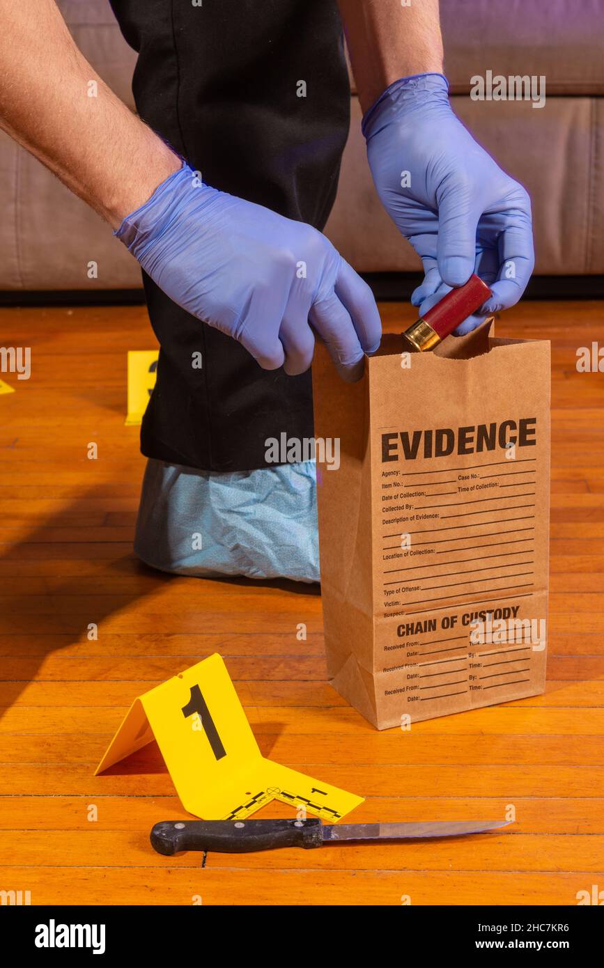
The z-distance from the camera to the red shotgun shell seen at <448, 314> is 102.1 cm.
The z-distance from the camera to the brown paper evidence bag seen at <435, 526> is 104.3 cm.
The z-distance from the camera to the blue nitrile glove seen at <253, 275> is 99.0 cm.
